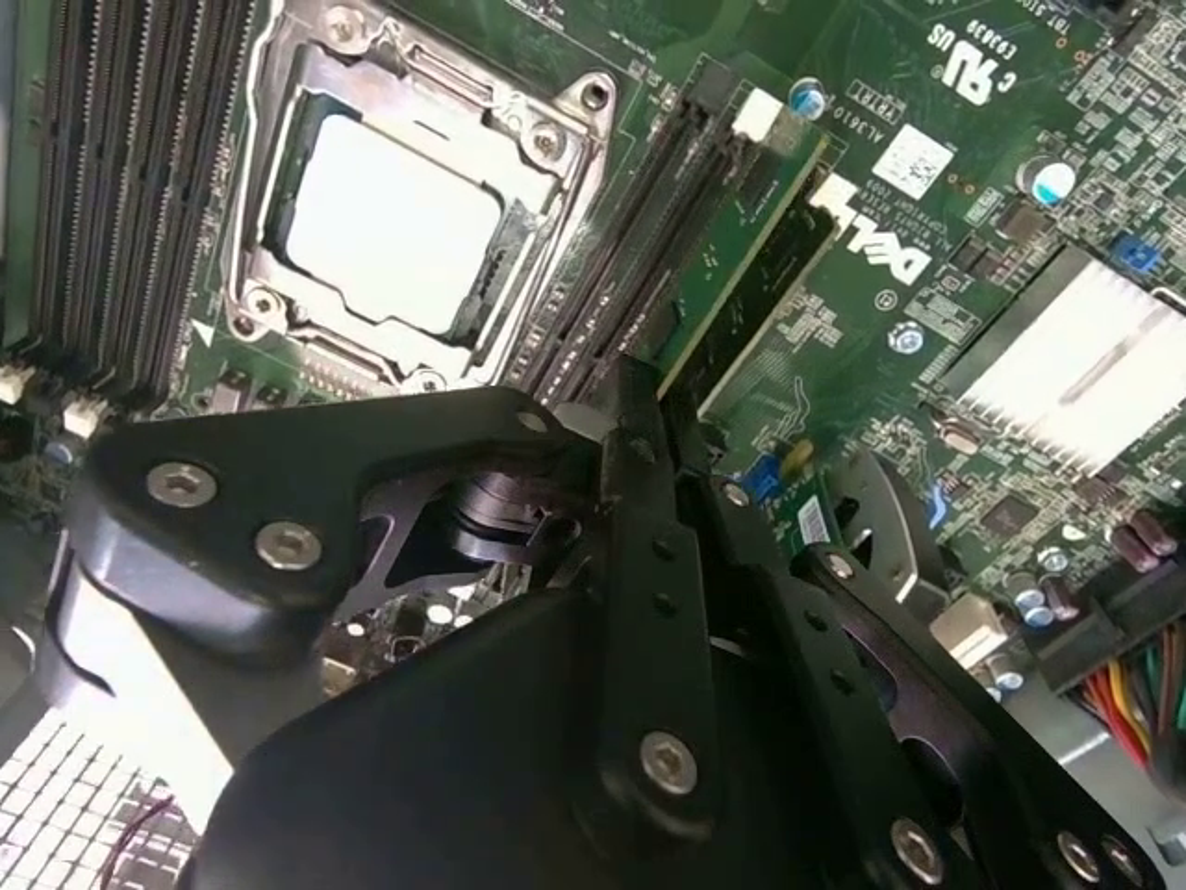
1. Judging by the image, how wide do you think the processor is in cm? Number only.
4.4
